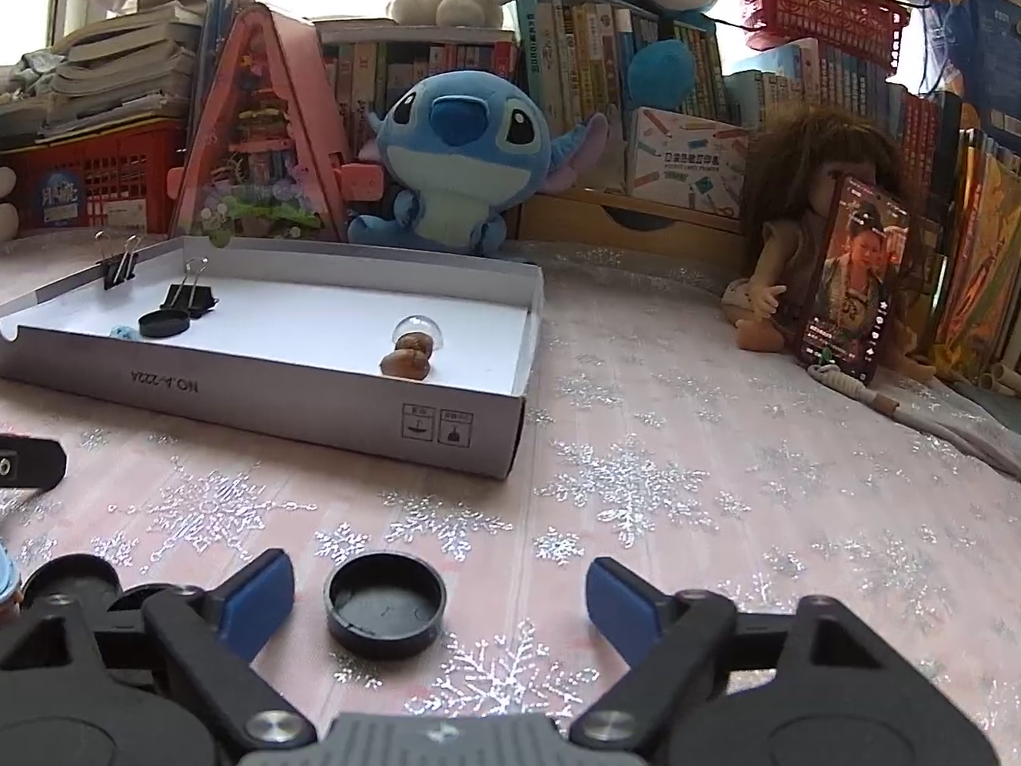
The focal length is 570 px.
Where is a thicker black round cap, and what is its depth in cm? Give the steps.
Pixel: (384, 601)
Edge pixels: (326, 606), (445, 606)
Span in pixels = 445 − 326 = 119 px
Real span ≈ 3.3 cm
Distance from the camera = focal length × real span / span in pixels = 570 × 3.3 / 119 = 15.8 cm
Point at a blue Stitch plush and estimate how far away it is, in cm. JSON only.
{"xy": [466, 144], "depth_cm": 41.9}
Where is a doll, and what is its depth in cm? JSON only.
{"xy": [812, 147], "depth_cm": 37.0}
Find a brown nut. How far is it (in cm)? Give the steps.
Pixel: (414, 362)
Edge pixels: (382, 359), (430, 367)
Span in pixels = √((430 − 382)² + (367 − 359)²) = 49 px
Real span ≈ 2.4 cm
Distance from the camera = focal length × real span / span in pixels = 570 × 2.4 / 49 = 27.9 cm
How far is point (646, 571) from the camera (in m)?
0.182
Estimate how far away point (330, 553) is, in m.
0.179
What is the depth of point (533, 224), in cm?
54.2
